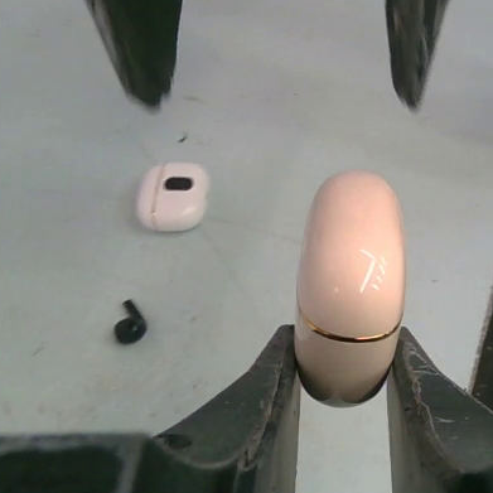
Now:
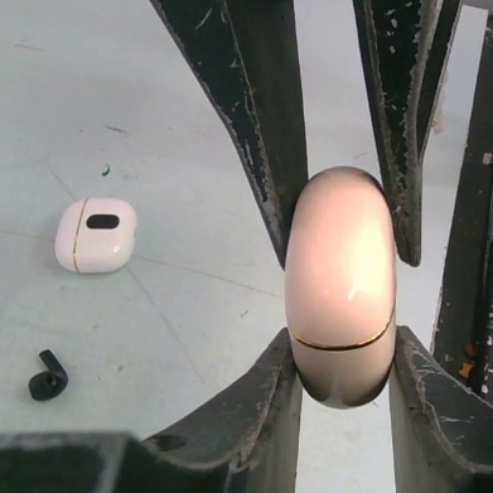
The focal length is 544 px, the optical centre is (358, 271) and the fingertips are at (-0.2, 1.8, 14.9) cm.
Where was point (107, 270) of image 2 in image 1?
[182, 229]
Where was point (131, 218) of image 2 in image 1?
[205, 181]
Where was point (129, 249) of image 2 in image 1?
[202, 209]
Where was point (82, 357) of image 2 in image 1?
[160, 307]
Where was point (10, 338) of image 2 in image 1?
[98, 289]
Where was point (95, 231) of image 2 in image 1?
[171, 192]
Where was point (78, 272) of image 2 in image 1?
[157, 231]
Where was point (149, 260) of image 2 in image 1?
[220, 220]
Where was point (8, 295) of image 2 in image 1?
[96, 250]
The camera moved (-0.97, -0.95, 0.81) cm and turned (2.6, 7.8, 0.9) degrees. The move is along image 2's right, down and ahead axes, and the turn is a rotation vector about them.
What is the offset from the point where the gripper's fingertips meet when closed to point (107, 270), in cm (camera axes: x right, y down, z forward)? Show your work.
Match in image 1: (182, 229)
Lens distortion: small, but the point shifts too little to triangulate reliably
Depth by eye: about 33.0 cm
Right of the camera = (x - centre x) * depth / focal length = (107 - 358) * 33.0 / 544 = -15.2 cm
Down from the camera = (y - centre y) * depth / focal length = (270 - 271) * 33.0 / 544 = -0.1 cm
Offset = (right, down, depth) - fingertips = (-15.2, -0.1, 33.0) - (-0.2, 1.8, 14.9) = (-15.0, -1.9, 18.1) cm
Between the fingers? no
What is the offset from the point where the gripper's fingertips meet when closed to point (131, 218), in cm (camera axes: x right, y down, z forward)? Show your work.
Match in image 1: (205, 181)
Lens distortion: small, but the point shifts too little to triangulate reliably
Depth by eye: about 34.1 cm
Right of the camera = (x - centre x) * depth / focal length = (131 - 358) * 34.1 / 544 = -14.2 cm
Down from the camera = (y - centre y) * depth / focal length = (218 - 271) * 34.1 / 544 = -3.3 cm
Offset = (right, down, depth) - fingertips = (-14.2, -3.3, 34.1) - (-0.2, 1.8, 14.9) = (-14.0, -5.1, 19.2) cm
Between the fingers? no
